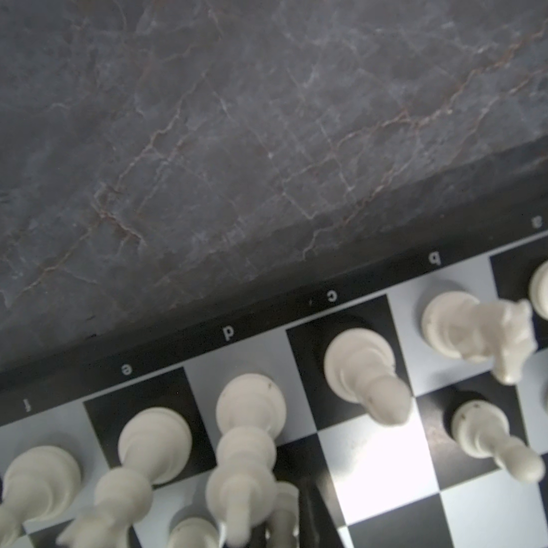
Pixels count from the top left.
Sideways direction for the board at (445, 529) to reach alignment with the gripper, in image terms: left.
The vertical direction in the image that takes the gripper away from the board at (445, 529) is up.
